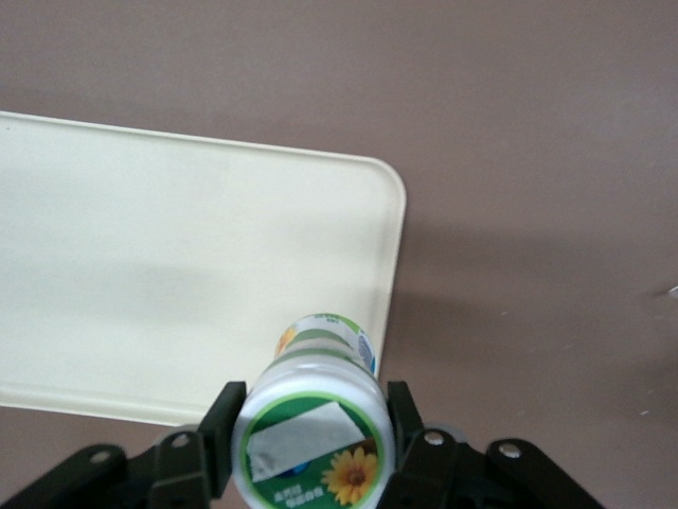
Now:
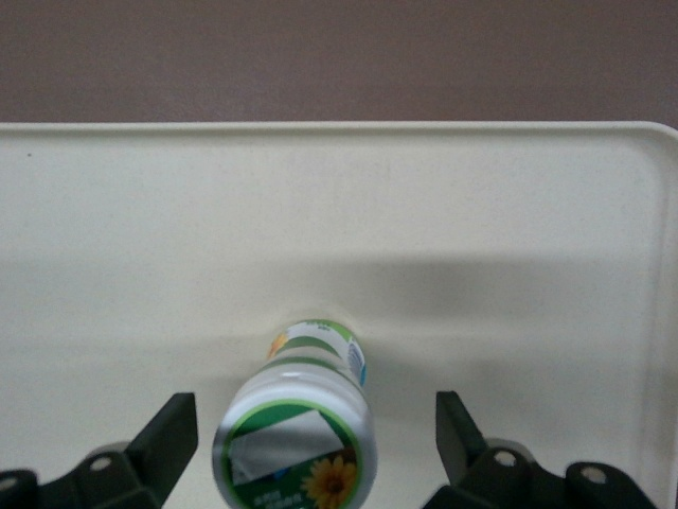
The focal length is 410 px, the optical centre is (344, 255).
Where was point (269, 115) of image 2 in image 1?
[158, 123]
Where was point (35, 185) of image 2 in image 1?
[12, 147]
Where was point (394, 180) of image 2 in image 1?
[230, 173]
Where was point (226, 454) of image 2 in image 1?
moved
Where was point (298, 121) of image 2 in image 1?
[175, 130]
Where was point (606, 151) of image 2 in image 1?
[356, 171]
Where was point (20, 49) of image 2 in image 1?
[3, 61]
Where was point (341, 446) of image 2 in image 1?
moved
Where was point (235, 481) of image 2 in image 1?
moved
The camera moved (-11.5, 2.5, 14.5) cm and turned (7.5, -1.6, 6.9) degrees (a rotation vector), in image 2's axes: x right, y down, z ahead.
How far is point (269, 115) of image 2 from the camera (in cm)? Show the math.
Match in image 1: (158, 123)
Lens distortion: small
Corrected for the turn = (158, 123) rotated by (-7.5, 1.6, -6.9) degrees = (166, 203)
Disparity in x = 166 - 269 = -103 px
Pixels from centre = 166 - 344 = -178 px
Depth = (focal length × move right - pixels from centre × move ahead) / disparity = (410 × (-11.5) - (-178) × 14.5) / (-103) = (-4715 - (-2581)) / (-103) = -2134 / (-103) = 20.7 cm
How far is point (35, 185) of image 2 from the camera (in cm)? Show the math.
Match in image 1: (12, 147)
Lens distortion: small
Corrected for the turn = (12, 147) rotated by (-7.5, 1.6, -6.9) degrees = (30, 242)
Disparity in y = 242 - 185 = 57 px
Pixels from centre = 242 - 255 = -13 px
Depth = (focal length × move down - pixels from centre × move ahead) / disparity = (410 × 2.5 - (-13) × 14.5) / 57 = (1025 - (-188.5)) / 57 = 1213.5 / 57 = 21.3 cm
